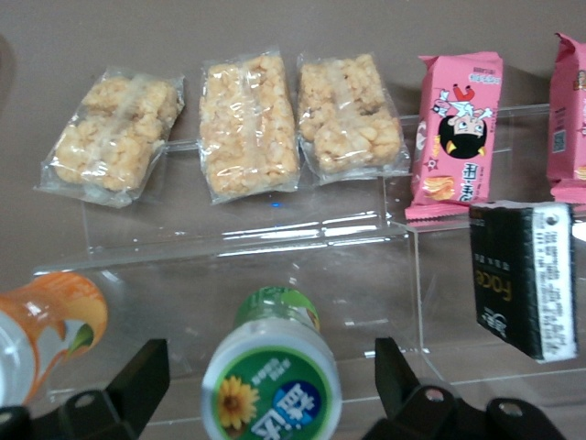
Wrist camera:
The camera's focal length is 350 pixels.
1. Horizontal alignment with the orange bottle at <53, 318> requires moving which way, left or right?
left
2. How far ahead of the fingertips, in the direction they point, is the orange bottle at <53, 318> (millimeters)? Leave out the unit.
11
